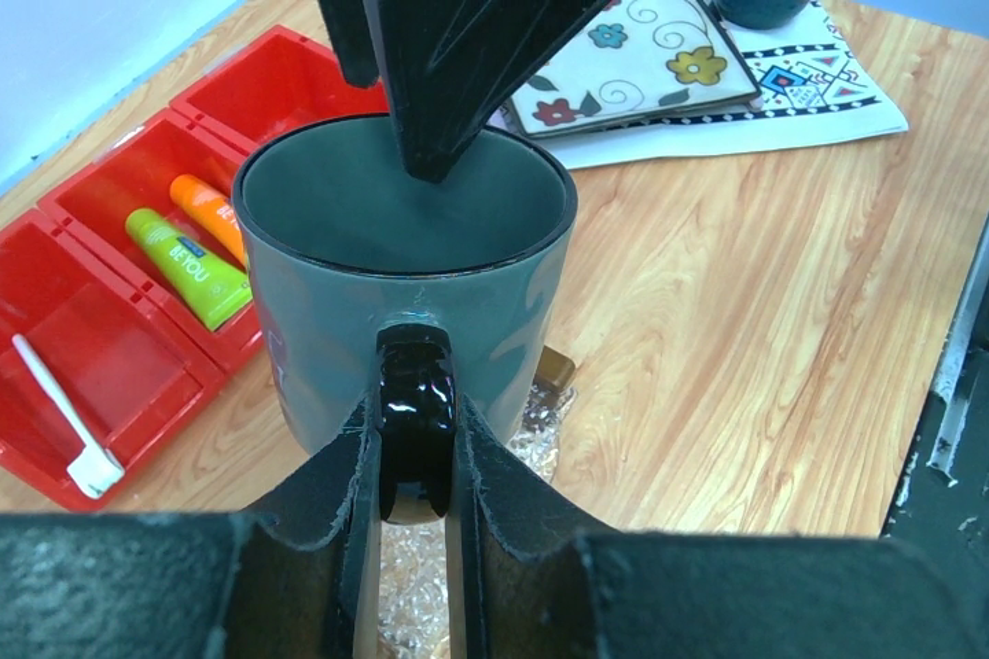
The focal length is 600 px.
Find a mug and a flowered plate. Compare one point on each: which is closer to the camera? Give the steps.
Mug: at (377, 225), depth ≈ 20.5 cm
Flowered plate: at (649, 62), depth ≈ 53.6 cm
Depths: 20.5 < 53.6
Closer: mug
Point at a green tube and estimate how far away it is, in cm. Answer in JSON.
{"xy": [212, 284], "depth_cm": 41.0}
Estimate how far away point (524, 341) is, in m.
0.15
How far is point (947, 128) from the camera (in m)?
0.49
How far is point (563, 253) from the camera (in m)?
0.14
